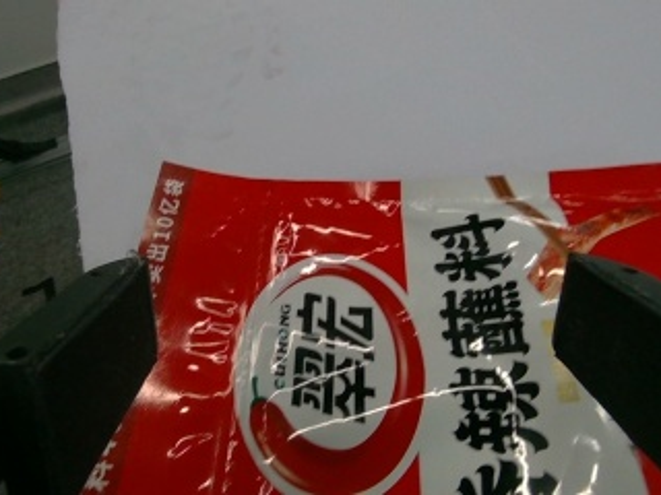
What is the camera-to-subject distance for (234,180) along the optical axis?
193mm

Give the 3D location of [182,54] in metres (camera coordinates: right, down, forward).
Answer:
(-0.095, -0.124, 0.282)

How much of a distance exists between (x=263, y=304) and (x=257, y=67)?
166 mm

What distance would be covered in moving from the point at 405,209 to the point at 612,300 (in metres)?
0.110

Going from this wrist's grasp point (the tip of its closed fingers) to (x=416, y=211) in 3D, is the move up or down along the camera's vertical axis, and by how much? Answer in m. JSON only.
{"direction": "up", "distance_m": 0.022}

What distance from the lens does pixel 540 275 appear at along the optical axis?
159mm

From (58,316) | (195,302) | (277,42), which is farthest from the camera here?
(277,42)

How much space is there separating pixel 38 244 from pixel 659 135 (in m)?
1.145

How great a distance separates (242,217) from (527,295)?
11.2 centimetres

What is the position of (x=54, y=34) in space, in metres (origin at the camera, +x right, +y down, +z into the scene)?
(-0.788, -0.611, 1.232)

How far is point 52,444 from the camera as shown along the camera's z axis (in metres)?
0.059

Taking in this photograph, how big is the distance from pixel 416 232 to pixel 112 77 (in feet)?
0.723

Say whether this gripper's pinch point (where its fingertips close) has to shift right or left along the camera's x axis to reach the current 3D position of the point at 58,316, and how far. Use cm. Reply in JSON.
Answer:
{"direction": "left", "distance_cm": 4.7}

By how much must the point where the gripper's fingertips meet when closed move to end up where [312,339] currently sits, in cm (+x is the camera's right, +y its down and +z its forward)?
(-1.0, 2.5, 4.7)

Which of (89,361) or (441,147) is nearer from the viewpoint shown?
(89,361)

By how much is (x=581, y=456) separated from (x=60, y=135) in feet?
4.736

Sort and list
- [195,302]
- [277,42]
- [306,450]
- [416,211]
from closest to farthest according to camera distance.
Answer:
1. [306,450]
2. [195,302]
3. [416,211]
4. [277,42]

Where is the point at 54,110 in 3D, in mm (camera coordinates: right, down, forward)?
(-837, -417, 1312)

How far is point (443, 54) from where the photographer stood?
10.21 inches

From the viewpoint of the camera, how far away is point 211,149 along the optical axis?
0.758 ft

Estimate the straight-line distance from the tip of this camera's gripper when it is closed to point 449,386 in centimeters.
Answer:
6.2

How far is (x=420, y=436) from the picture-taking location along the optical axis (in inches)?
5.59

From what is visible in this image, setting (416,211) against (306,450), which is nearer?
(306,450)

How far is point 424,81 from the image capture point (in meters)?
0.248

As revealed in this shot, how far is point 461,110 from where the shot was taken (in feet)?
0.762

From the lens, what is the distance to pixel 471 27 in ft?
0.894

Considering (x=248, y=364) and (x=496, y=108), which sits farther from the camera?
(x=496, y=108)
